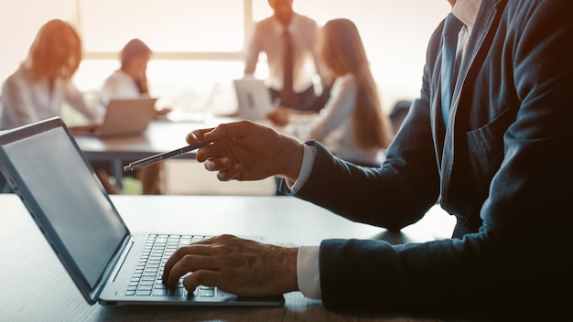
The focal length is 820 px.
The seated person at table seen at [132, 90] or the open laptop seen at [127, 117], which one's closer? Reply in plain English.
That's the open laptop.
